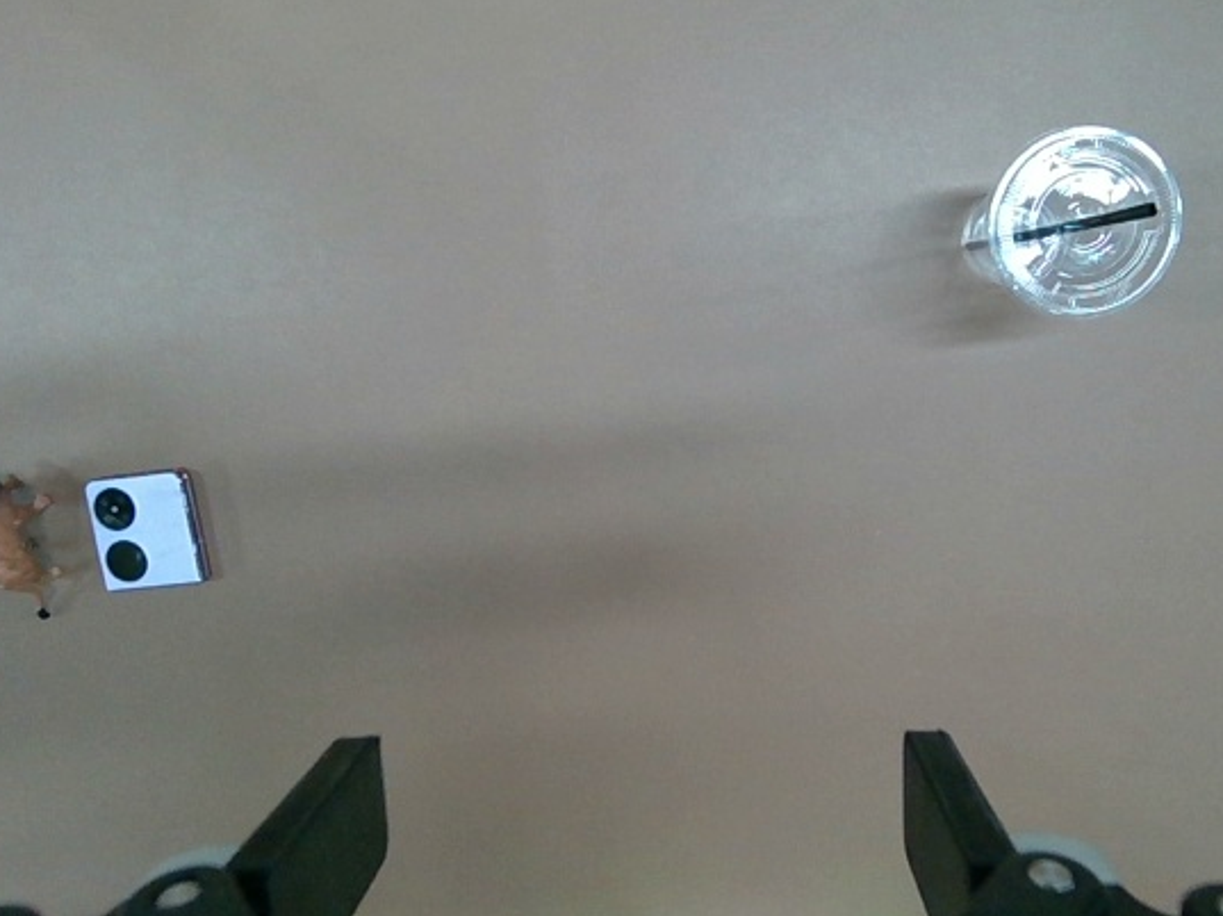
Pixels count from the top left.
**Question:** Estimate the phone's real width, not how big it looks in the image.
**Answer:** around 8.0 cm

**Question:** How far is the phone at (149, 529) away from the lion at (3, 538)?
**Answer:** around 9.6 cm

**Question:** Depth to the phone, please.
**Answer:** around 63.7 cm

**Question:** Where along the depth axis is the lion, counting from the camera?
**Answer:** around 62.2 cm

